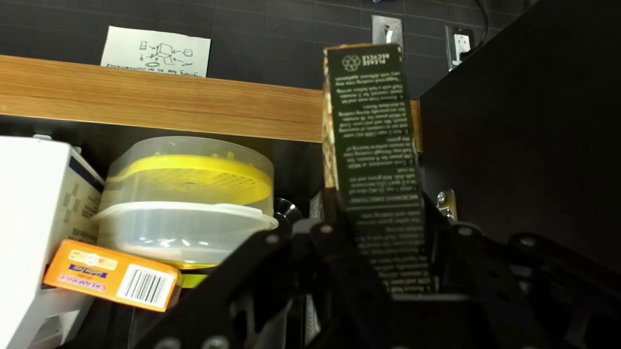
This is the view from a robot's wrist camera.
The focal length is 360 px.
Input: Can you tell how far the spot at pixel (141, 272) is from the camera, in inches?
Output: 12.8 inches
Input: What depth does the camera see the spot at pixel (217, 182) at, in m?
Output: 0.340 meters
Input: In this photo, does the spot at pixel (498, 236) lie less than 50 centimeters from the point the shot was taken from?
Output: yes
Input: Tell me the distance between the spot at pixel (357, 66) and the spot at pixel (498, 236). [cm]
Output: 16.2 centimeters
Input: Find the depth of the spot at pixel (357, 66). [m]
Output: 0.153 meters
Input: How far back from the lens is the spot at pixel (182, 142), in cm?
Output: 33.6 centimeters
